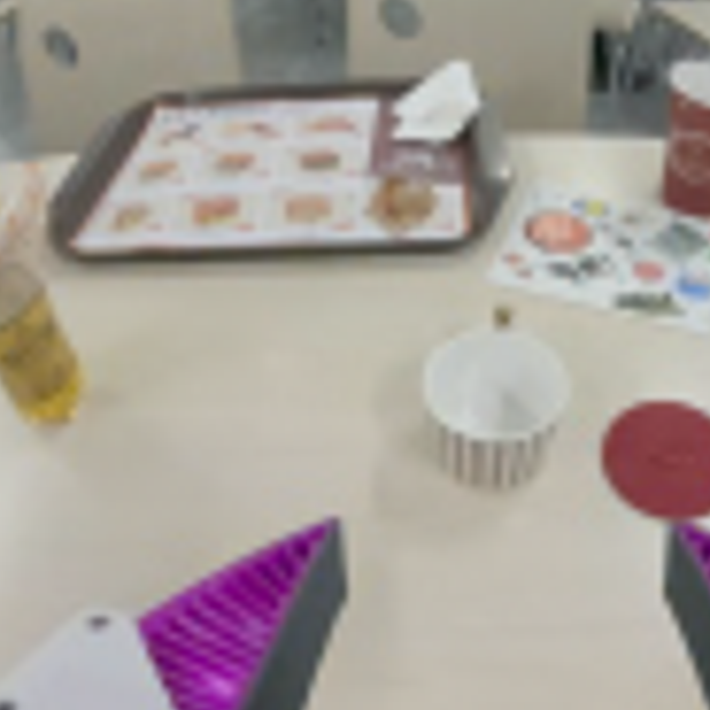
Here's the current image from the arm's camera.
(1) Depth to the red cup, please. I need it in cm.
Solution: 50 cm
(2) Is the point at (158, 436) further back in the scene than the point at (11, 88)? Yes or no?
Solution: no
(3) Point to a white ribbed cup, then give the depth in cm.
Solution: (490, 397), 40 cm
